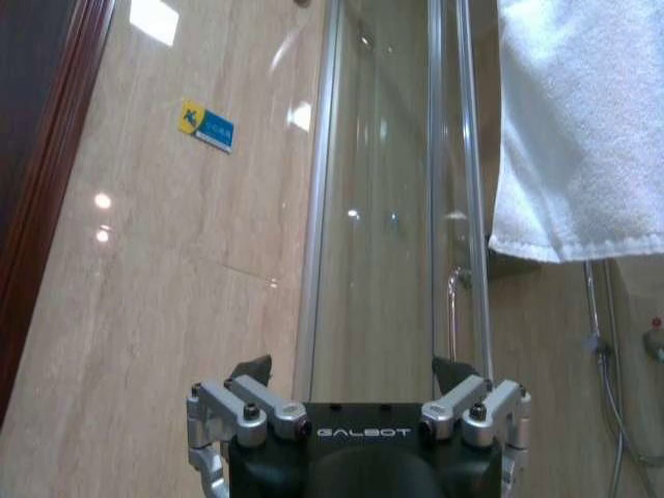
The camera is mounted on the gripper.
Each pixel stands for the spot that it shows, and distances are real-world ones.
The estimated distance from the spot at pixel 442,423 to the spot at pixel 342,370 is 611 mm.
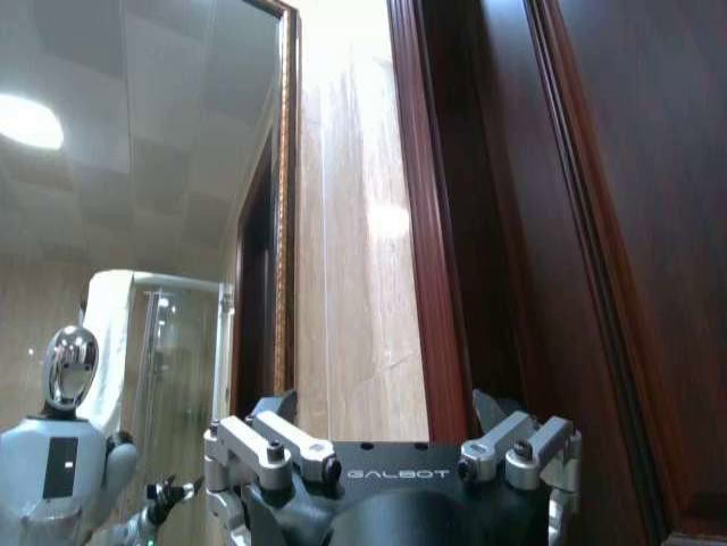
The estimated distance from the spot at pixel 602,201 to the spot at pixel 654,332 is 128 mm.
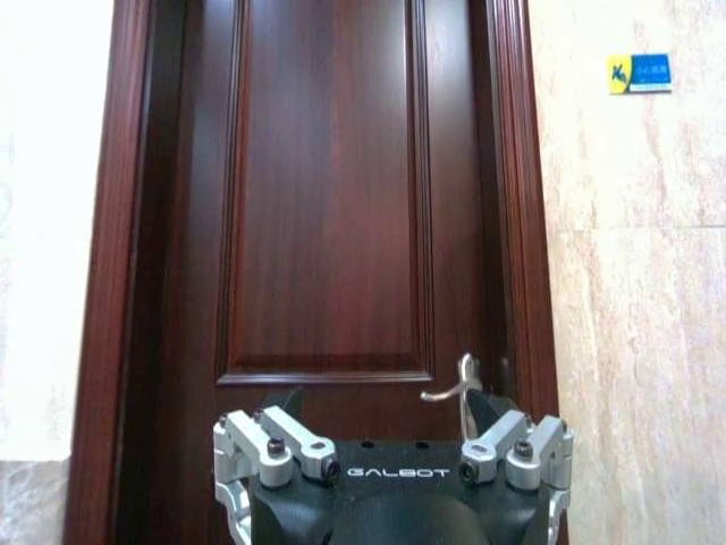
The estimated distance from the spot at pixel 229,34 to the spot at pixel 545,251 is 758 mm.
